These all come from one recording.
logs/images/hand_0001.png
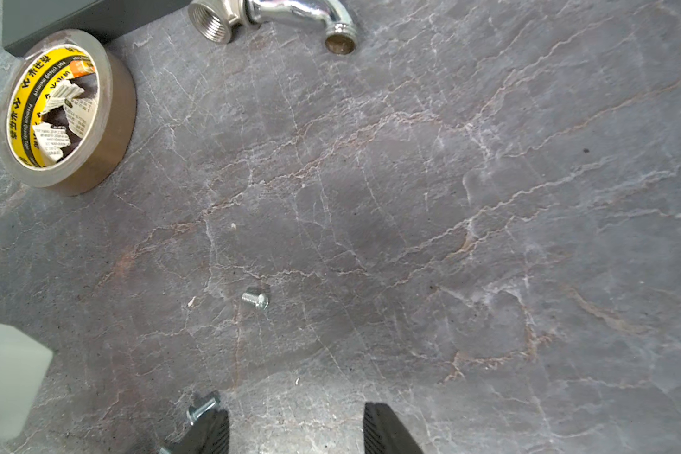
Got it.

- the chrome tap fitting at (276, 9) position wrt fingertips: 0.5 in to the left / 4.9 in up / 5.7 in forward
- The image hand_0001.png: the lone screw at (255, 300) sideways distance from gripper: 0.9 in to the left
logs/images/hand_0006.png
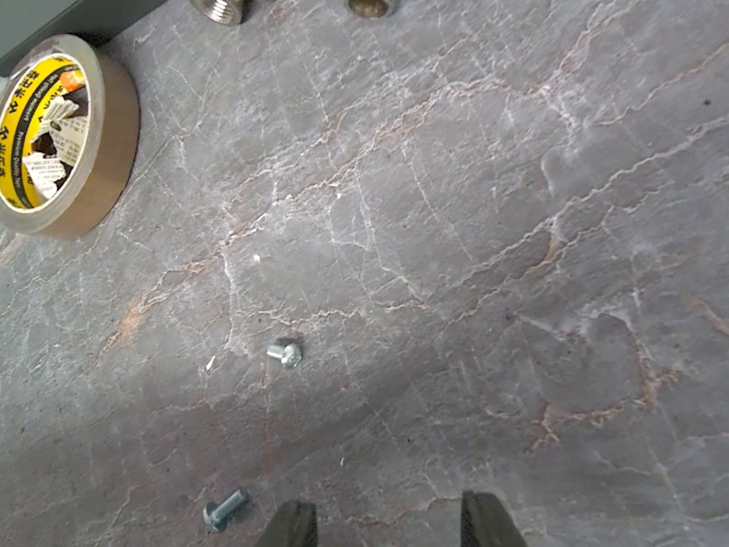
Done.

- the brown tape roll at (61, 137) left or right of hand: left
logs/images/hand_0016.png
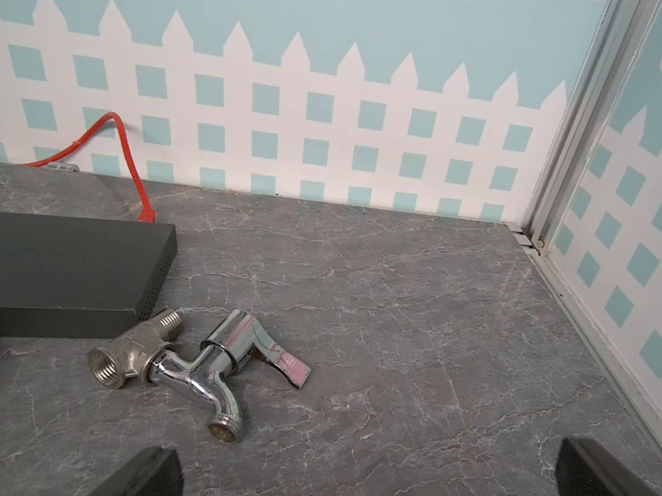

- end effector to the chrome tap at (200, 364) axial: 4.9 in
